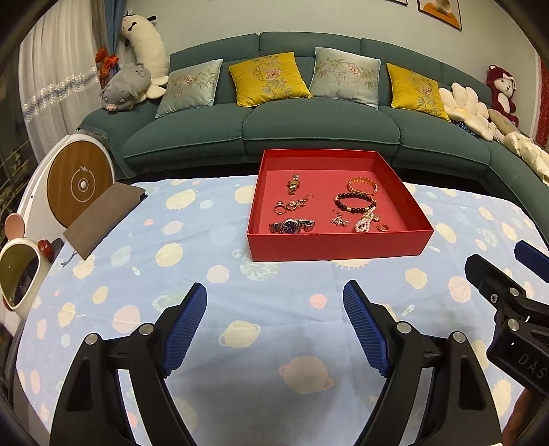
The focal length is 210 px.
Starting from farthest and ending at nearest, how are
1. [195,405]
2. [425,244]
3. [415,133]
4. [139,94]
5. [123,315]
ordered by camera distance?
[139,94] > [415,133] > [425,244] > [123,315] > [195,405]

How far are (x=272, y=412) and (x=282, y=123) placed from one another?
2.923 feet

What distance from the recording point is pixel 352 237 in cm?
22.6

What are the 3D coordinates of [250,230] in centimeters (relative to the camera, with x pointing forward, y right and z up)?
(24.7, -2.9, 0.0)

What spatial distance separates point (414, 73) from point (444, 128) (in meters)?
0.499

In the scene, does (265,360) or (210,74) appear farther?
(210,74)

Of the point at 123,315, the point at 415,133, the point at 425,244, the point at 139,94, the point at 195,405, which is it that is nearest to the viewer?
the point at 195,405

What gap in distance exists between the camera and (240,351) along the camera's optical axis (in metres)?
0.184

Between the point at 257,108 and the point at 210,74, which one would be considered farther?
the point at 210,74

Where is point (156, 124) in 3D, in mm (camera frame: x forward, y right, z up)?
(920, -649, 580)

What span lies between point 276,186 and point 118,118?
1.119 meters

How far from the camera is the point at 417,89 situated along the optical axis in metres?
0.852

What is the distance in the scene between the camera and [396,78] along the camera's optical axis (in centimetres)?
90.3

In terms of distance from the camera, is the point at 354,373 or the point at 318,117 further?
the point at 318,117

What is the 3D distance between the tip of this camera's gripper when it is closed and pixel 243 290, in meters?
0.117

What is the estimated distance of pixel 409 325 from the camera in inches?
2.67

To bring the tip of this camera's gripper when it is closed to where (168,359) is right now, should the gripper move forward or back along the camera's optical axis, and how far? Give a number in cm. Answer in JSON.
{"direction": "back", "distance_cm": 6.9}

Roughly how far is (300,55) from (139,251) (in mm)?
1439

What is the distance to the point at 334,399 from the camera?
14.2cm

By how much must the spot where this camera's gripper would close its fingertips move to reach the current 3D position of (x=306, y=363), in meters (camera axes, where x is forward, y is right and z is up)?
(0.042, 0.029, -0.091)

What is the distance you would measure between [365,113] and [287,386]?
1042 mm

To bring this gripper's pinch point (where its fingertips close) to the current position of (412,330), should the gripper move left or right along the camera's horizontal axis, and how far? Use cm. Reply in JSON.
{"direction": "right", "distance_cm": 5.5}

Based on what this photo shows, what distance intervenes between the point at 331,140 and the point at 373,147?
0.616 ft

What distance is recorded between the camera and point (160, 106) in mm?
1033

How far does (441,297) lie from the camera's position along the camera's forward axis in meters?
0.199

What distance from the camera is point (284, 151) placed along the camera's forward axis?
396 mm

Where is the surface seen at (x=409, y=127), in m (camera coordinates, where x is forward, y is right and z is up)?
(0.752, 0.617, 0.475)
